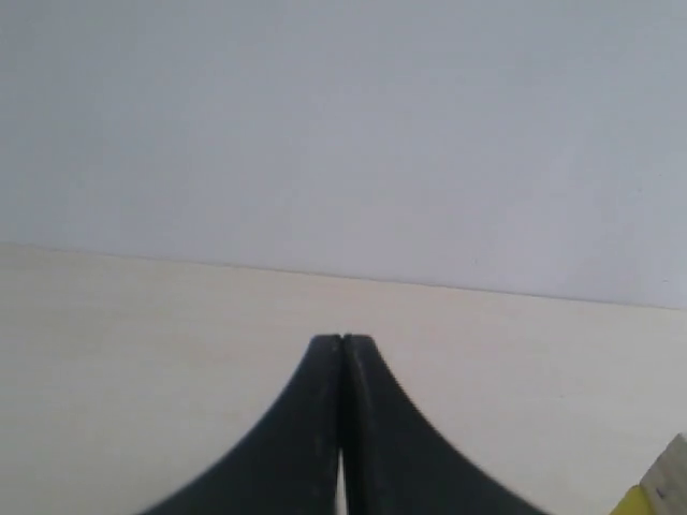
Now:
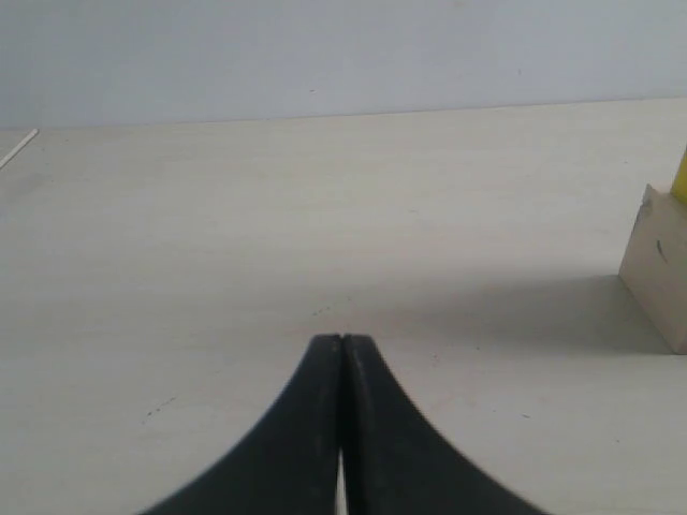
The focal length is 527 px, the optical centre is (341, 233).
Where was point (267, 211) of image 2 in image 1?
[203, 416]
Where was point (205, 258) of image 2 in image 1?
[126, 484]
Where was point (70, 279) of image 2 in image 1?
out of view
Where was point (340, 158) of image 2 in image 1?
[289, 339]
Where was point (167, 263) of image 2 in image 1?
[84, 488]
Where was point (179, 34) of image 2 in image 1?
[143, 183]
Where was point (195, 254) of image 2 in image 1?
[116, 478]
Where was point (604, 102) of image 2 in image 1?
[550, 300]
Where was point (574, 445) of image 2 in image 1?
out of view
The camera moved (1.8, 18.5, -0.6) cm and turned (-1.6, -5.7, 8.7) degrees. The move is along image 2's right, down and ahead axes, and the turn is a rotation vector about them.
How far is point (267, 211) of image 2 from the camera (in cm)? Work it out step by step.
Same point in image 1: (203, 416)
Lens distortion: small
Without the rotation = (203, 416) rotated by (1.6, 5.7, -8.7) degrees = (286, 411)
Parallax in y = 411 - 211 = 200 px
Pixels from centre = 411 - 233 = 178 px
Depth = (focal length · move down - pixels from centre · move ahead) / parallax = (527 · 18.5 - 178 · (-0.6)) / 200 = (9749.5 - (-106.8)) / 200 = 9856.3 / 200 = 49.3 cm
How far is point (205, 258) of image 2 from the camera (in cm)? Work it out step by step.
Same point in image 1: (126, 484)
Lens distortion: small
Without the rotation = (126, 484) rotated by (1.6, 5.7, -8.7) degrees = (224, 483)
Parallax in y = 483 - 258 = 225 px
Pixels from centre = 483 - 233 = 250 px
Depth = (focal length · move down - pixels from centre · move ahead) / parallax = (527 · 18.5 - 250 · (-0.6)) / 225 = (9749.5 - (-150)) / 225 = 9899.5 / 225 = 44.0 cm
